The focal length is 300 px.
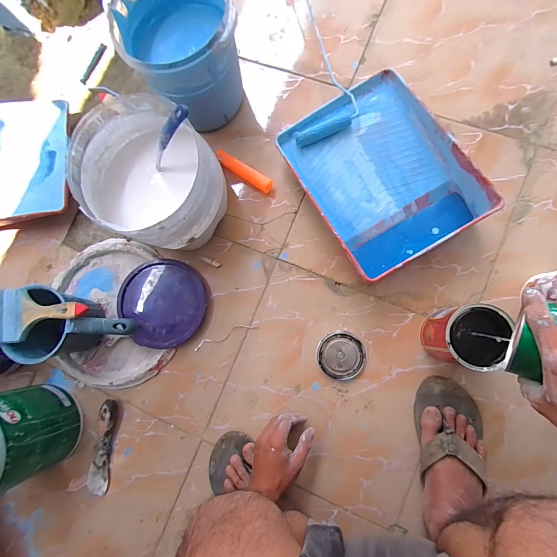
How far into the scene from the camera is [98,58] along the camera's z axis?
2.499 ft

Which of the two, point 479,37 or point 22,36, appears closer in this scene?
point 479,37

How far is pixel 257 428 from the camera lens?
0.586 metres

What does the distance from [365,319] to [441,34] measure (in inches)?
25.19

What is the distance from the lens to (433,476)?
0.495 meters

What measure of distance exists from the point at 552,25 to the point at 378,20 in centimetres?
35.5

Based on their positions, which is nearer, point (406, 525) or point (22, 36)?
point (406, 525)

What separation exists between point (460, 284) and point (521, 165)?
0.273 meters

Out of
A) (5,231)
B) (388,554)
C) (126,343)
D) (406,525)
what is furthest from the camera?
(5,231)

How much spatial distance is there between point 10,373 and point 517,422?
42.57 inches

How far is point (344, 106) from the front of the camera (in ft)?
2.108

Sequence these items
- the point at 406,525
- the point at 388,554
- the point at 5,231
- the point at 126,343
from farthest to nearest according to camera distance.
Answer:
the point at 5,231 → the point at 126,343 → the point at 406,525 → the point at 388,554

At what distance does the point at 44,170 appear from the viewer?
0.709m

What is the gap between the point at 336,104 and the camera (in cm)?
64.2

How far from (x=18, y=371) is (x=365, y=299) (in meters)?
0.825

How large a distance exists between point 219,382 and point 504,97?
835mm

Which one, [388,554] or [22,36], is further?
[22,36]

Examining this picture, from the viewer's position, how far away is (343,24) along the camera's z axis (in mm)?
721

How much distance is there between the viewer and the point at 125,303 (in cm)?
64.2

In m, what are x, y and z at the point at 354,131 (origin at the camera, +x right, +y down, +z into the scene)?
(0.154, -0.294, 0.635)

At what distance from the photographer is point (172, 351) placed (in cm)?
62.9

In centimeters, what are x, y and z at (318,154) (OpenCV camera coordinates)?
(8.3, -25.2, 64.0)

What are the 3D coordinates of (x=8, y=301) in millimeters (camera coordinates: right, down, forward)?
(-487, 44, 540)
